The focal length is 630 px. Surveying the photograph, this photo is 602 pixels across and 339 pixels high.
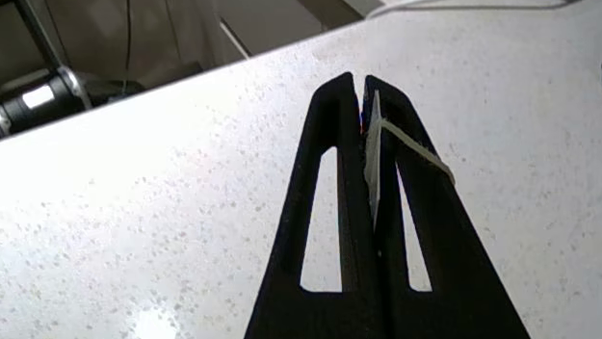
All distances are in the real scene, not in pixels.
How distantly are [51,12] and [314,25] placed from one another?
1.093 metres

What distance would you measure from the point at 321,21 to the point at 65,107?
64.2 centimetres

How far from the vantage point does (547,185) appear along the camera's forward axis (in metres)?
0.439

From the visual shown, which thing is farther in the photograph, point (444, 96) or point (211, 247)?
point (444, 96)

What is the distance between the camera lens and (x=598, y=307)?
0.367m

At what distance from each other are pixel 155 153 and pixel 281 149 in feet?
0.335

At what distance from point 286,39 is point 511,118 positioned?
603 millimetres

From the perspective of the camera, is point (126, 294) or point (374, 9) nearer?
point (126, 294)

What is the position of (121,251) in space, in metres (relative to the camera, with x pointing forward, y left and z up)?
(0.432, 0.122, -0.056)

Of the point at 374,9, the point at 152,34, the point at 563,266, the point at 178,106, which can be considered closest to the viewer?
the point at 563,266

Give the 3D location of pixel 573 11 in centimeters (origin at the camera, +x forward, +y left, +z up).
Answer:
(59.8, -26.5, 15.4)

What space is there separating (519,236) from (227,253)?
0.191m

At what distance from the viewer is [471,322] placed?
80mm

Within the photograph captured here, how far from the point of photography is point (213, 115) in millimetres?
531

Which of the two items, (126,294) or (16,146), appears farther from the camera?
(16,146)

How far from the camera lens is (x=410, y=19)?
0.613 meters

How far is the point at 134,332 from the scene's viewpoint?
386mm

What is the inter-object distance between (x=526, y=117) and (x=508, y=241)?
0.425 ft

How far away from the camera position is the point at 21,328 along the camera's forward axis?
0.394 metres

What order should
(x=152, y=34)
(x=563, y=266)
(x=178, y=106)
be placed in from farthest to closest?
(x=152, y=34) > (x=178, y=106) > (x=563, y=266)

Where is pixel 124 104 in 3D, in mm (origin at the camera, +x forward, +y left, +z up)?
(555, 156, 58)

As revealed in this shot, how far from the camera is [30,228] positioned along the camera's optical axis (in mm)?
457

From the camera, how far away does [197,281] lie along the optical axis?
0.409m
